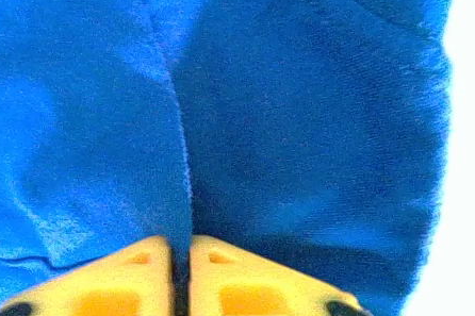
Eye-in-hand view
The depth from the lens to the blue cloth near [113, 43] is 106 millimeters.
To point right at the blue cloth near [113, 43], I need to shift 16 millimeters left and 39 millimeters up.
